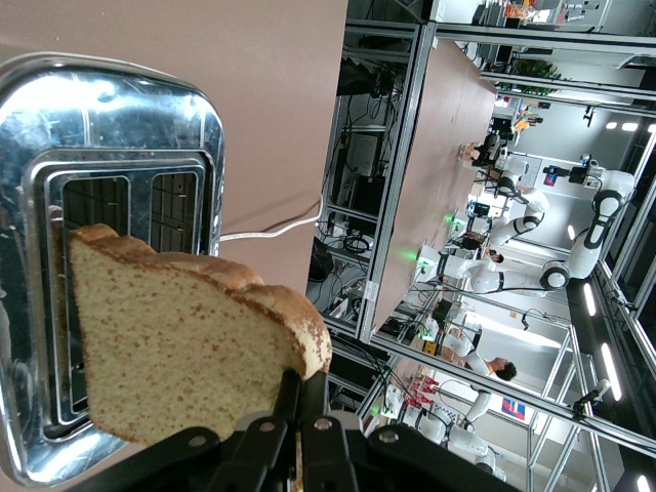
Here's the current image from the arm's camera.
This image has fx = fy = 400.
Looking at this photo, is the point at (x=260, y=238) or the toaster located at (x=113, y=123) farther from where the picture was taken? the point at (x=260, y=238)
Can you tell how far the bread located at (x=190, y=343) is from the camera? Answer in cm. about 17.3 cm
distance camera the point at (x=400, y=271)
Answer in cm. about 181.5 cm
